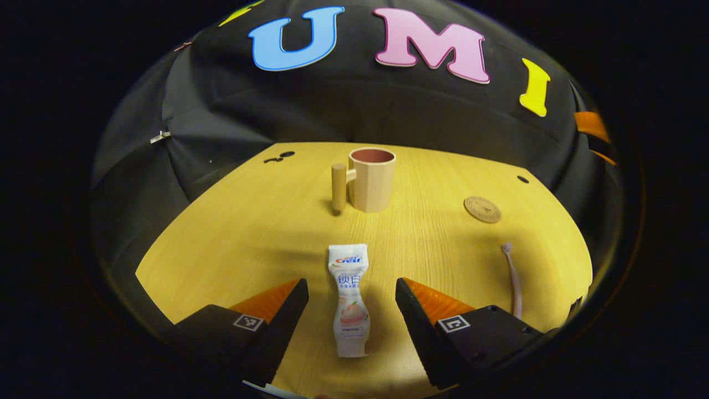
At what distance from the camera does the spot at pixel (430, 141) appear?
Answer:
20.5in
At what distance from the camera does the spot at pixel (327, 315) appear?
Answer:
6.3in
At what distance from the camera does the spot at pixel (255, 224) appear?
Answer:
10.9in
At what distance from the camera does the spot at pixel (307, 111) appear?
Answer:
20.0in
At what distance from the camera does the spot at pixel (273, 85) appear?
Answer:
16.4in
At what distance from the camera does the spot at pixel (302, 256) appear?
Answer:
9.0in
